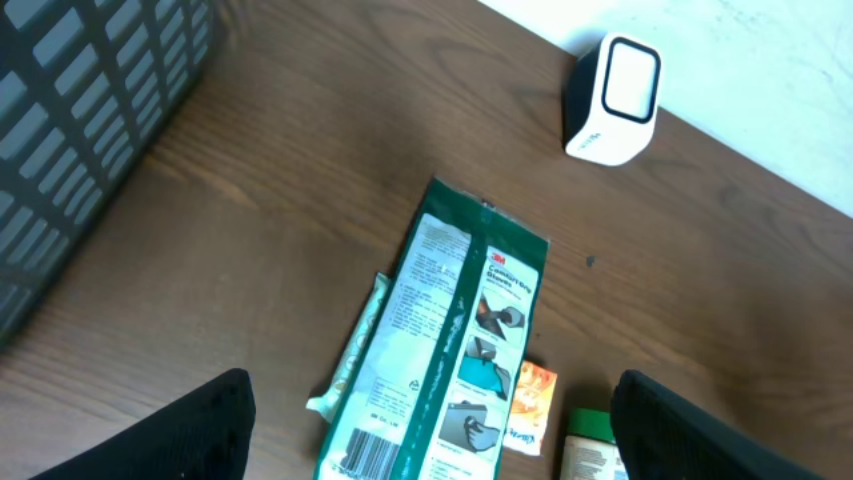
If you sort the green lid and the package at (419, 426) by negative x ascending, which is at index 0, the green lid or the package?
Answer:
the green lid
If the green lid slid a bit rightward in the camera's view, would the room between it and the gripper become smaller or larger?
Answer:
larger
